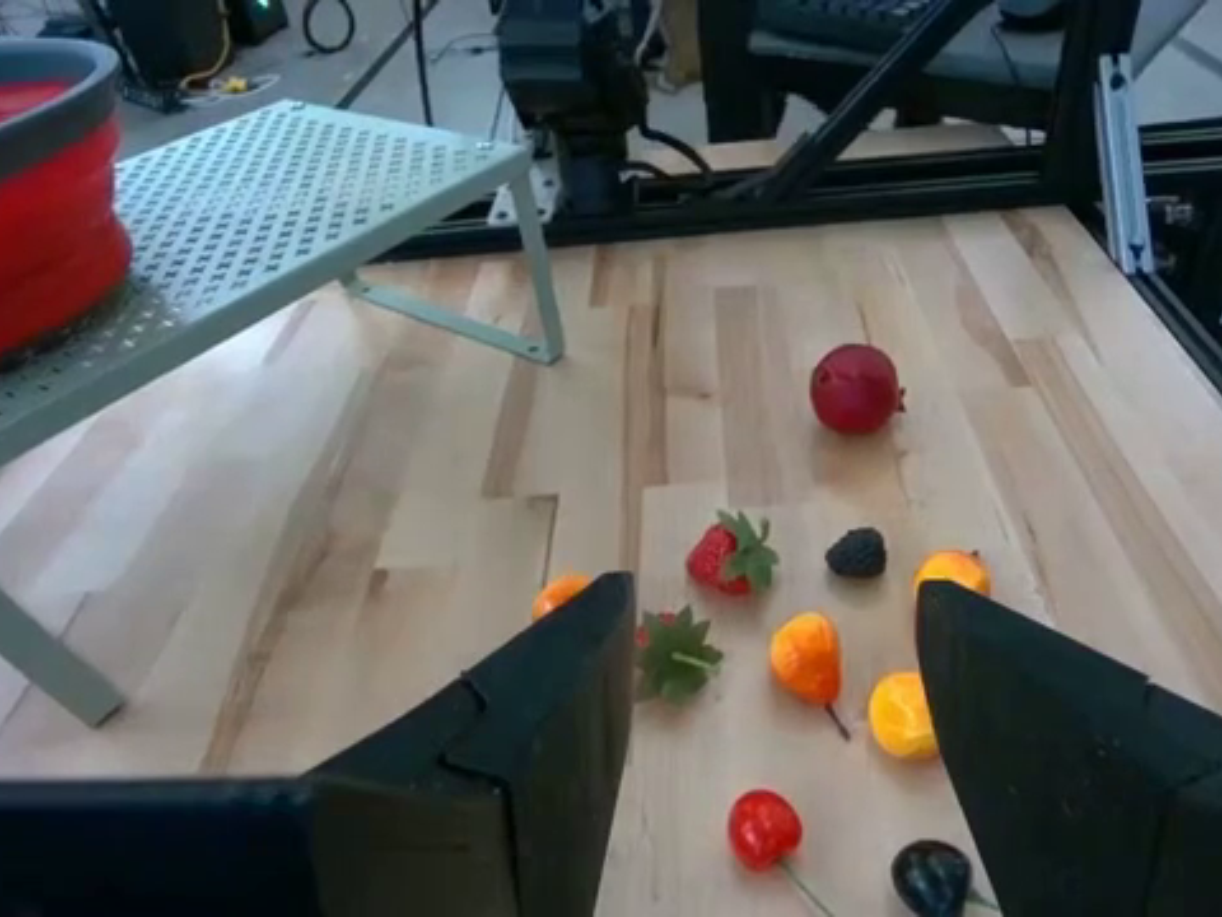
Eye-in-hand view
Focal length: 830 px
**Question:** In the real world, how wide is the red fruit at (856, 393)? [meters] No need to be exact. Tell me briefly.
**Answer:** The red fruit at (856, 393) measures 0.05 m across.

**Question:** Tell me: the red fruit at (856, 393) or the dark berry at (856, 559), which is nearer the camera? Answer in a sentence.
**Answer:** Measured from the camera, the closer of the red fruit at (856, 393) and the dark berry at (856, 559) is the dark berry.

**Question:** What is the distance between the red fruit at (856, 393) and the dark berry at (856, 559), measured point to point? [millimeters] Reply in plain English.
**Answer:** Straight-line distance, the red fruit at (856, 393) to the dark berry at (856, 559): 99 mm.

